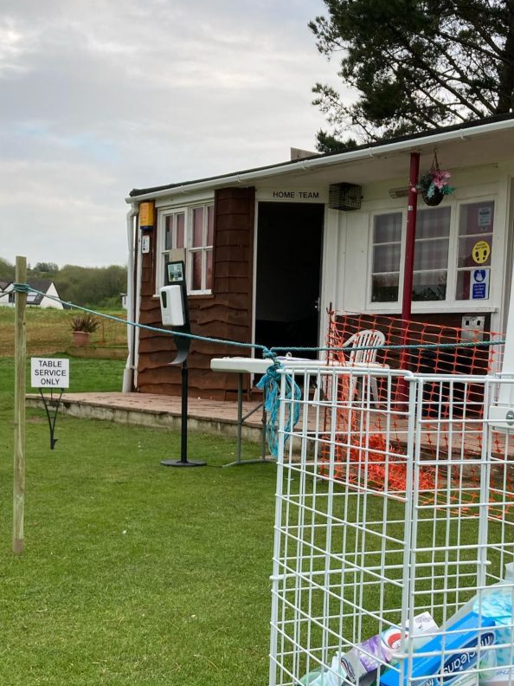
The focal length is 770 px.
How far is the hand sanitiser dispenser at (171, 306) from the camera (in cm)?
626.6
